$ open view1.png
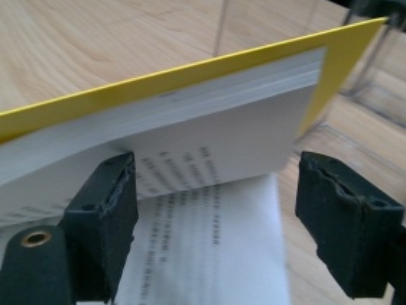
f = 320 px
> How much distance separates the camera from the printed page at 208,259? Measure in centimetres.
16.8 cm
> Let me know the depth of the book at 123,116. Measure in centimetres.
10.5 cm
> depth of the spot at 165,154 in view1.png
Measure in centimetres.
12.4 cm
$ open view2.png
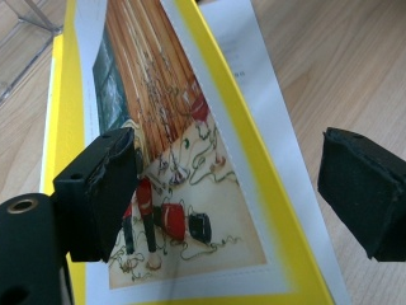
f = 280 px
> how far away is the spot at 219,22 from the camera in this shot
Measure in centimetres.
20.1 cm
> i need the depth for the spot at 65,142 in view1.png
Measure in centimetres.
11.4 cm
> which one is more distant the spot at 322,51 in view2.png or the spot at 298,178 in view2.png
The spot at 322,51 in view2.png
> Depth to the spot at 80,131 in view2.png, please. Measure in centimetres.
17.7 cm
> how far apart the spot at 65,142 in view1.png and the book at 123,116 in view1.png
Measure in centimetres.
2.7 cm
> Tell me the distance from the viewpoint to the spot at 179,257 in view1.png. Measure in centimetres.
16.7 cm
